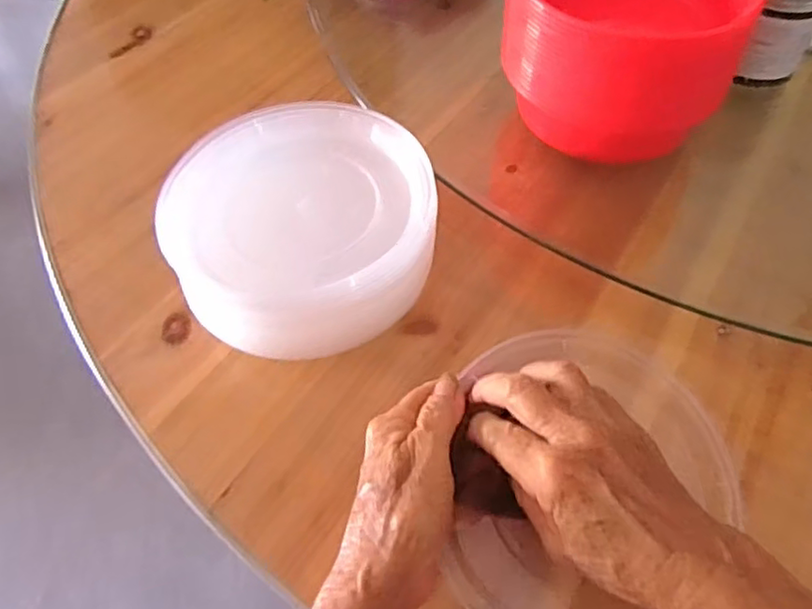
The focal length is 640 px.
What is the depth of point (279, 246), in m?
0.407
